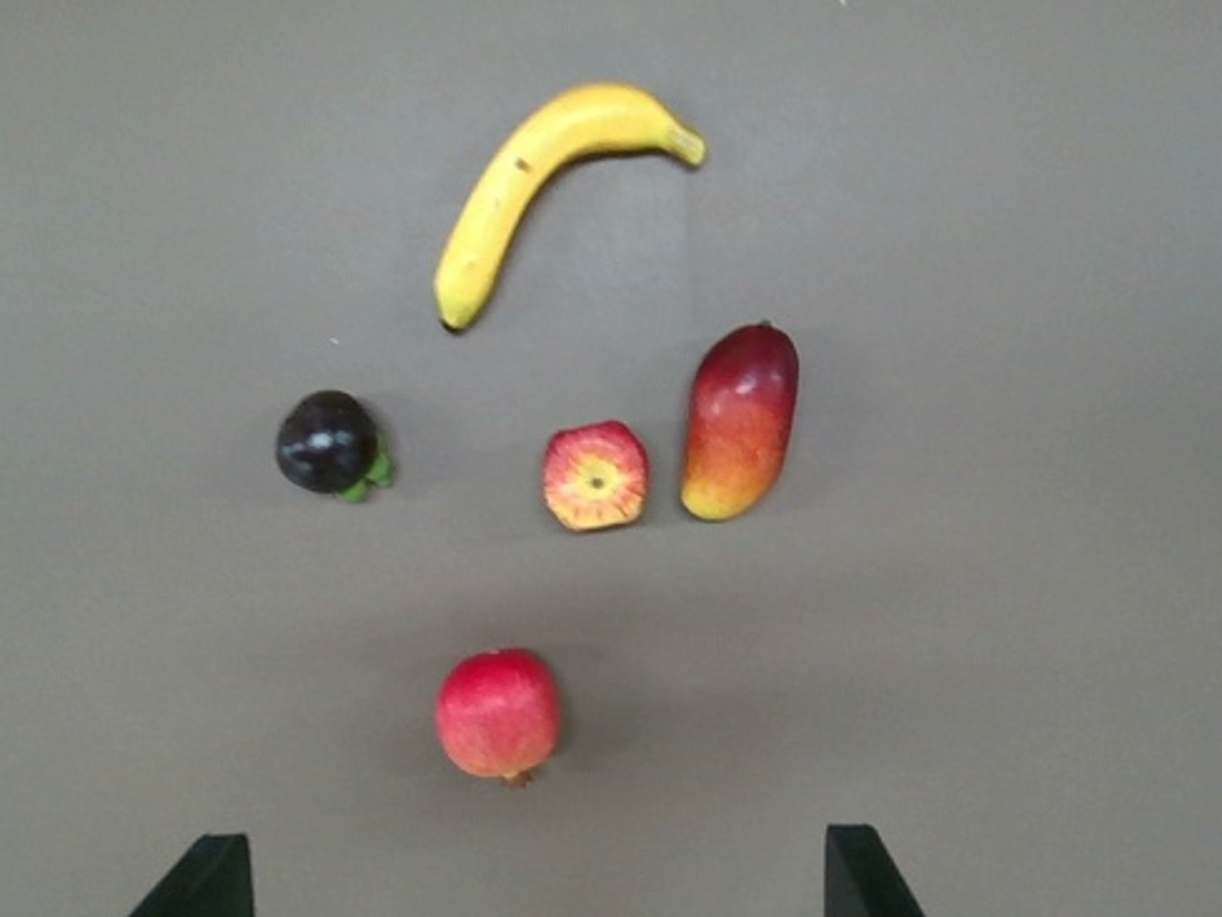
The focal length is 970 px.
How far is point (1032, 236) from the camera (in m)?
0.607
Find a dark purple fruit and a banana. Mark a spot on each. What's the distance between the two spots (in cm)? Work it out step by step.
Dark purple fruit: pixel (329, 442), depth ~ 56.8 cm
Banana: pixel (607, 116), depth ~ 56.4 cm
Difference in the image plane ~ 25.0 cm
Depth difference = 56.8 - 56.4 = 0.4 cm
Distance = sqrt(difference in the image plane**2 + depth difference**2) = sqrt(25.0**2 + 0.4**2) = 25.0 cm
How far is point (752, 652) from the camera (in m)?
0.641
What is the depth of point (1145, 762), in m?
0.653
